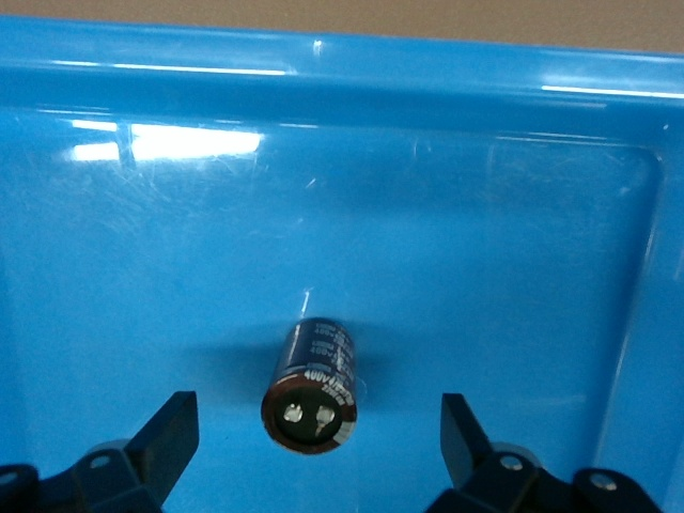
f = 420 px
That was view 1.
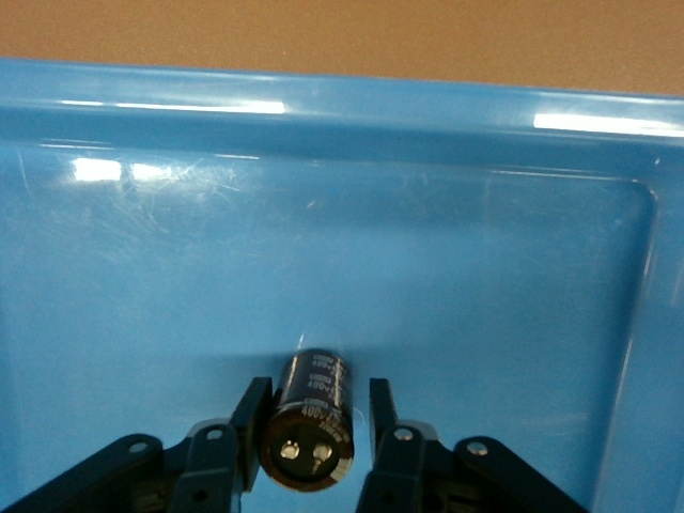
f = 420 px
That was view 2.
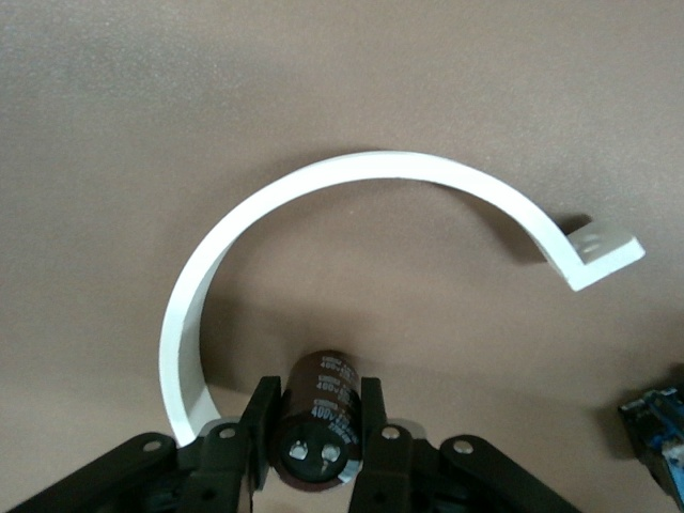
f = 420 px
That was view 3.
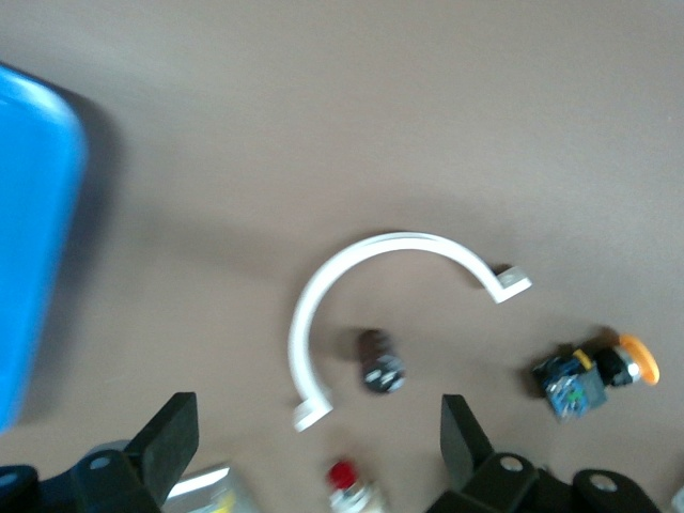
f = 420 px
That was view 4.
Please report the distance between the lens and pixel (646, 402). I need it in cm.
34.2 cm
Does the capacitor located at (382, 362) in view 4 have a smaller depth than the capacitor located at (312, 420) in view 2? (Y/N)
N
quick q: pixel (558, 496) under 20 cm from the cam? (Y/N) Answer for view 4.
Y
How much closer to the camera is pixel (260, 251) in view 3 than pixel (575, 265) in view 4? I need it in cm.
15.2 cm
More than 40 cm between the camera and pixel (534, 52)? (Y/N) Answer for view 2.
N
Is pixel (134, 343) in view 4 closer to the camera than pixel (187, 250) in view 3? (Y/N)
N
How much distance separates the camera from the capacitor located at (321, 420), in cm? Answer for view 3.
12.7 cm
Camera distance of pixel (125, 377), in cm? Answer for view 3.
17.4 cm
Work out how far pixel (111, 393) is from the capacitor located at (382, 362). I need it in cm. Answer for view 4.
21.9 cm
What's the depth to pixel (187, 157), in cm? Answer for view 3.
14.8 cm
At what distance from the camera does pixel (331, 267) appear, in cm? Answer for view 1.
16.7 cm
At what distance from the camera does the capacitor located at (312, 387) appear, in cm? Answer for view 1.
12.8 cm
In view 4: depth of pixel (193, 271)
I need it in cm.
30.3 cm
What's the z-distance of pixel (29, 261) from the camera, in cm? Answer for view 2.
16.5 cm
